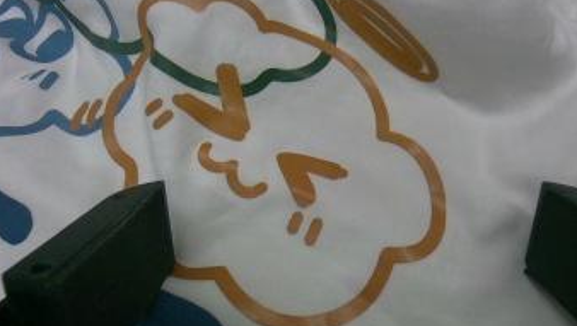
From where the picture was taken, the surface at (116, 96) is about 10.4 cm away.
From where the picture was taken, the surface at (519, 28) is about 8.7 cm away.
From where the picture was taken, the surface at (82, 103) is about 10.5 cm away.
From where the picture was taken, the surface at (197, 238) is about 8.7 cm away.
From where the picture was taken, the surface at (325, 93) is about 10.0 cm away.
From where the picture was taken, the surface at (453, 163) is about 8.9 cm away.
